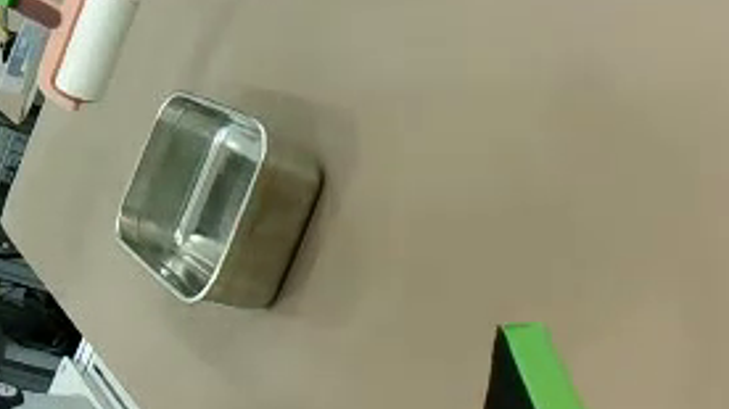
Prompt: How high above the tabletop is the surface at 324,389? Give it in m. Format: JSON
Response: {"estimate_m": 0.000}

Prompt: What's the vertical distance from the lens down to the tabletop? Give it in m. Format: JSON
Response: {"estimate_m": 0.346}

